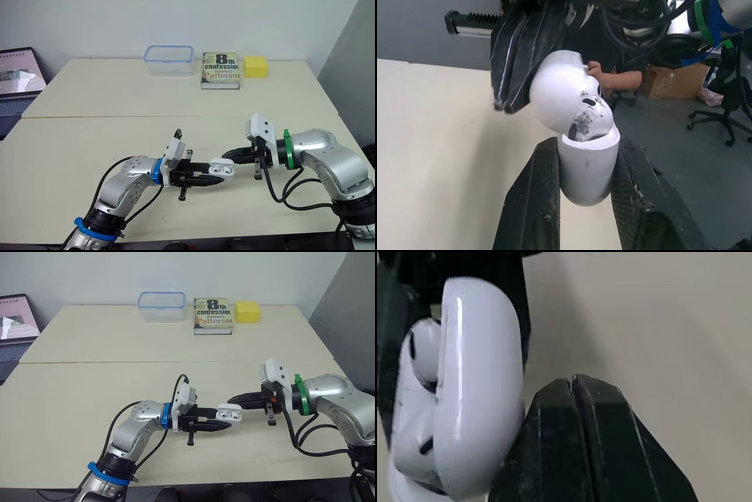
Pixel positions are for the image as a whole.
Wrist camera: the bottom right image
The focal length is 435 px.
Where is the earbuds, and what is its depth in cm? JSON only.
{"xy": [420, 352], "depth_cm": 8.7}
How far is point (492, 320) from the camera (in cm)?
8.6
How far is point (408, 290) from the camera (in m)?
0.142
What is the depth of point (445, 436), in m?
0.072
